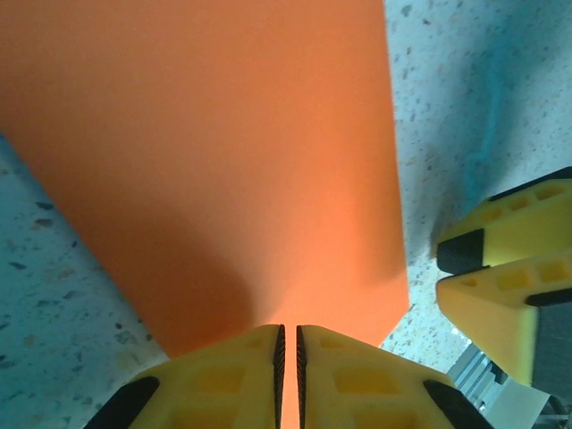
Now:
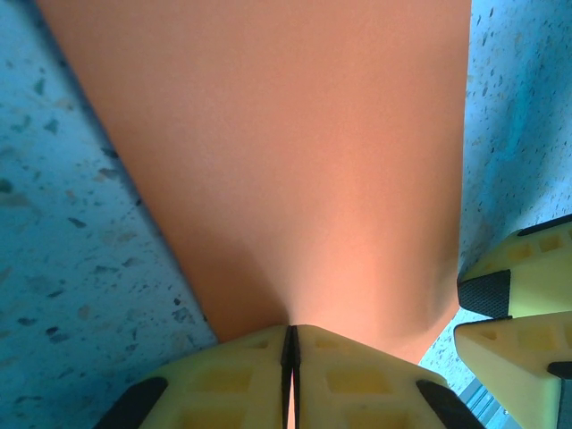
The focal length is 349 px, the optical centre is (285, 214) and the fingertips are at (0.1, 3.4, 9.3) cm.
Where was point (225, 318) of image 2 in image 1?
[172, 334]
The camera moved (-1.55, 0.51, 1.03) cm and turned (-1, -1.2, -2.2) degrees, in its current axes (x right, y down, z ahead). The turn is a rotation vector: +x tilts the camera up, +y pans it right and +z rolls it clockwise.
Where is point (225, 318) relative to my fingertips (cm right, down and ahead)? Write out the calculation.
In image 1: (172, 334)
Lens distortion: small
With the camera's turn undone = (172, 334) rotated by (1, 1.2, 2.2) degrees = (176, 322)
Disparity in x = 176 − 225 = -49 px
Pixels from centre = 176 − 285 = -109 px
Depth = (focal length × move right − pixels from centre × move ahead) ÷ disparity = (349 × (-1.55) − (-109) × 1.03) ÷ (-49) = (-540.95 − (-112.27)) ÷ (-49) = -428.68 ÷ (-49) = 8.7 cm
Right of the camera = (x − centre x) × depth ÷ focal length = (225 − 285) × 8.7 ÷ 349 = -1.5 cm
Down from the camera = (y − centre y) × depth ÷ focal length = (318 − 214) × 8.7 ÷ 349 = 2.6 cm
From the fingertips = (right, down, depth) − fingertips = (-1.5, 2.6, 8.7) − (0.1, 3.4, 9.3) = (-1.6, -0.8, -0.6) cm
Between the fingers? yes
